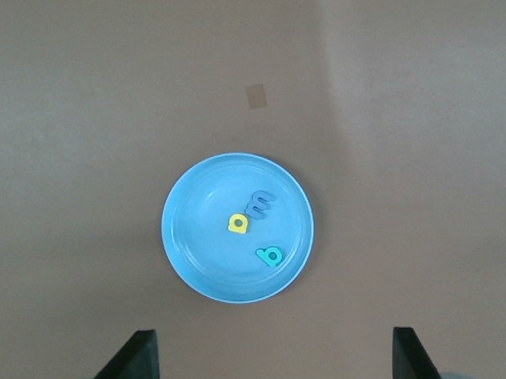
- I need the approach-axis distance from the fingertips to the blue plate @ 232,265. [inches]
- 14.6in
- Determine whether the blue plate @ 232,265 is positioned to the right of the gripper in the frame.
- no
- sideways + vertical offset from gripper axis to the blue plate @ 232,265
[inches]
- left 3.4in and down 3.1in
